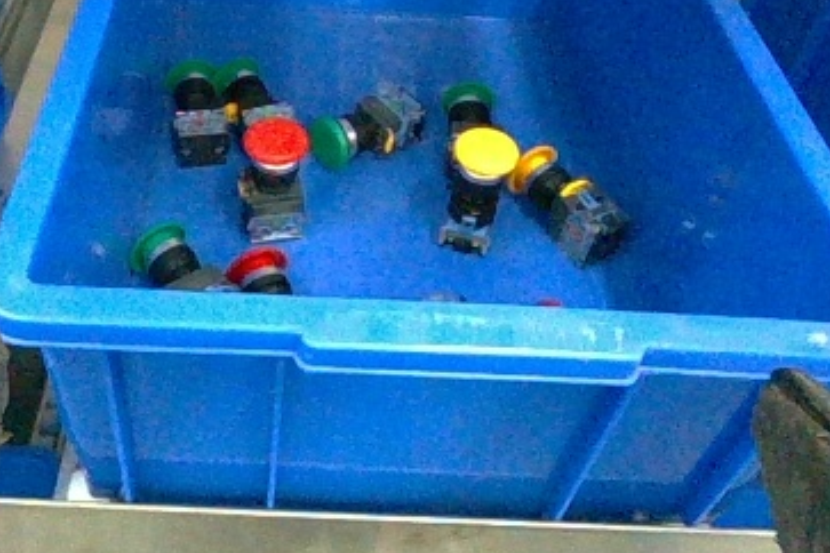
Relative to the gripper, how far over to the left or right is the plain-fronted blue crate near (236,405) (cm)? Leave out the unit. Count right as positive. -3.3
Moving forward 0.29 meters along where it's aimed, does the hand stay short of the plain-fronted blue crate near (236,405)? no
